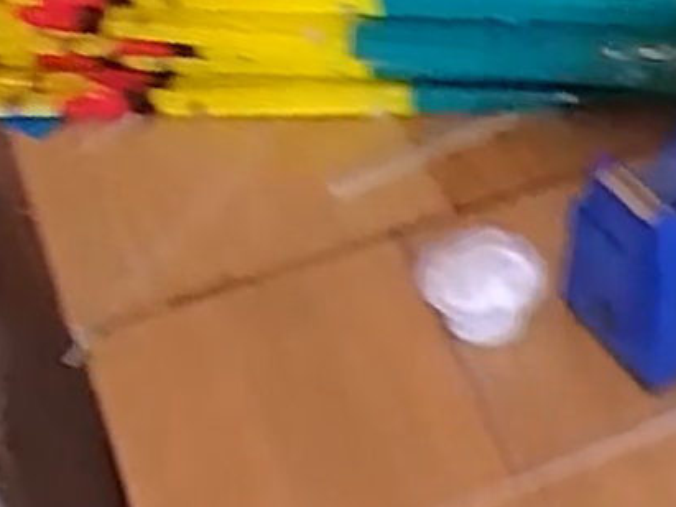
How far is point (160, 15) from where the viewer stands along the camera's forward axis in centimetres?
72.9

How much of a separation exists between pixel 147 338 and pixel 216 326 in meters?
0.032

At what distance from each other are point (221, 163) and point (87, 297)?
0.350 ft

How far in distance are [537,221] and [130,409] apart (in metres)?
0.215

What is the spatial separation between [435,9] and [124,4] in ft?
0.589

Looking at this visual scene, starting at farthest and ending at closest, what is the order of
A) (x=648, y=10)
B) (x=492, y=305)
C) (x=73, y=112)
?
(x=73, y=112)
(x=648, y=10)
(x=492, y=305)

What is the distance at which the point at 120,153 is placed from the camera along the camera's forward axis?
715 mm

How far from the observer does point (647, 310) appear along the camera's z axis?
1.677ft

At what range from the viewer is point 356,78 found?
703 millimetres

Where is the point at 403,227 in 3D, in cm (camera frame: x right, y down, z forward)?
(3.3, -1.3, 63.0)

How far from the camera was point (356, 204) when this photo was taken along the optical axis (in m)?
0.657

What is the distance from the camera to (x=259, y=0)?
27.63 inches

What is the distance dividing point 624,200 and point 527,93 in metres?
0.190

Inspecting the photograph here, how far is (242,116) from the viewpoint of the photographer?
0.718m

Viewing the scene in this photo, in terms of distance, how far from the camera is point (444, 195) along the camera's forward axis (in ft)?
2.125

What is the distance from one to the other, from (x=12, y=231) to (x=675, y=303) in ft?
1.750

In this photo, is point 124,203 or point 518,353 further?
point 124,203

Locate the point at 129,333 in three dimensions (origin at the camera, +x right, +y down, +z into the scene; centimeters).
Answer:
(-9.6, 3.8, 61.3)

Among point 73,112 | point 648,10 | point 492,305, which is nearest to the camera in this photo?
point 492,305

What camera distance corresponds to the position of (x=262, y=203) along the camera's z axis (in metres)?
0.671

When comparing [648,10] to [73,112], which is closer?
[648,10]

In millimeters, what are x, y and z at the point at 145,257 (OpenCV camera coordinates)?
(-95, 2, 657)
